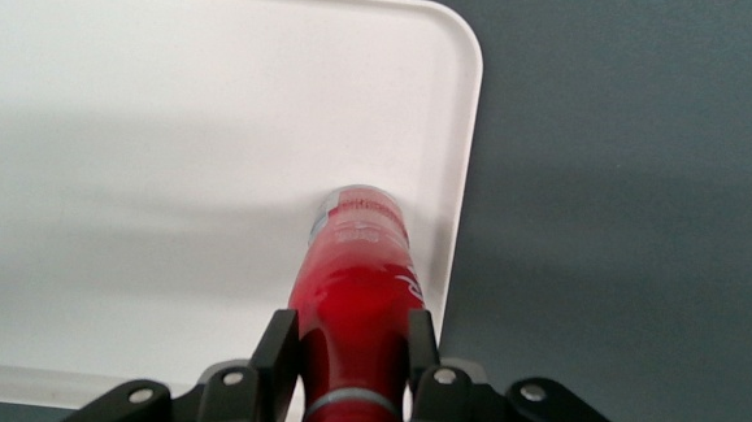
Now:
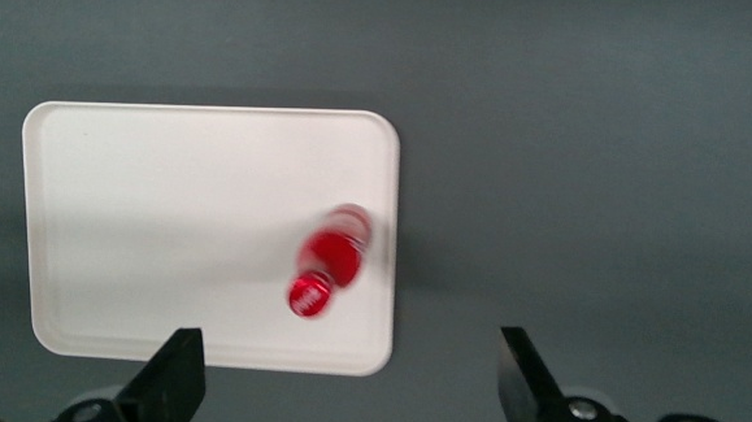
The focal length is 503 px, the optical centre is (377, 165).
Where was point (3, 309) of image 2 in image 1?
out of view
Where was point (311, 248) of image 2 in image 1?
[339, 282]
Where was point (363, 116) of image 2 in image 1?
[423, 10]
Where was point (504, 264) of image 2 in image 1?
[624, 277]
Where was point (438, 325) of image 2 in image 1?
[505, 363]
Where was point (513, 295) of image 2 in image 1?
[629, 325]
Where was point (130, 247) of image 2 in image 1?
out of view
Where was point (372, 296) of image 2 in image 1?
hidden
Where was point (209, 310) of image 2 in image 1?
[133, 326]
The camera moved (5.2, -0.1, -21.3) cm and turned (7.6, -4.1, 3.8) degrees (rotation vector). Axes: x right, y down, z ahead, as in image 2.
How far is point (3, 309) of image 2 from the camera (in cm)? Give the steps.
Same point in image 1: out of view, so can't triangulate
Depth by eye ≈ 52.6 cm
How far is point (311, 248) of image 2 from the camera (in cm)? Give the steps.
Same point in image 1: (339, 282)
Lens distortion: small
Corrected for the turn = (339, 282) rotated by (-7.6, 4.1, -3.8) degrees = (385, 356)
Disparity in y = 356 - 248 = 108 px
Pixels from centre = 356 - 165 = 191 px
Depth = (focal length · move down - pixels from centre · move ahead) / disparity = (503 · (-0.1) - 191 · (-21.3)) / 108 = (-50.3 - (-4068.3)) / 108 = 4018 / 108 = 37.2 cm
